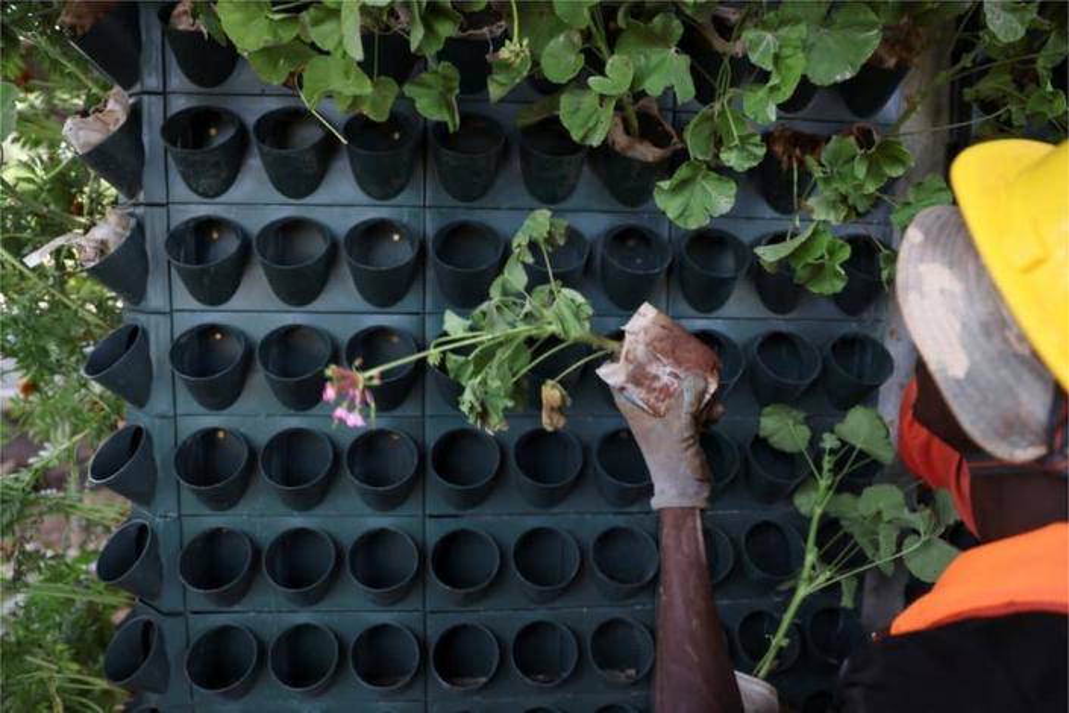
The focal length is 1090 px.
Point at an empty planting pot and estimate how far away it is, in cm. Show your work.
Location: (205, 147)
Edge pixels: (191, 106), (222, 193)
Size in the image = sqrt((222 - 191)**2 + (193 - 106)**2) = 92 px
Physical size ~ 11.3 cm
Distance = focal length * physical size / size in the image = 1090 * 11.3 / 92 = 133.9 cm
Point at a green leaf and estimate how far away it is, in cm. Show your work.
Location: (695, 194)
Edge pixels: (654, 199), (734, 191)
Size in the image = sqrt((734 - 654)**2 + (199 - 191)**2) = 80 px
Physical size ~ 9.2 cm
Distance = focal length * physical size / size in the image = 1090 * 9.2 / 80 = 125.3 cm
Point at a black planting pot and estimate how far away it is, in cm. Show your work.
Location: (120, 155)
Edge pixels: (115, 188), (132, 102)
Size in the image = sqrt((132 - 115)**2 + (188 - 102)**2) = 88 px
Physical size ~ 10.9 cm
Distance = focal length * physical size / size in the image = 1090 * 10.9 / 88 = 135.0 cm
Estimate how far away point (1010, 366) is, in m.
0.91
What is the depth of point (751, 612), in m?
1.45
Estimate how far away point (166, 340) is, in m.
1.38
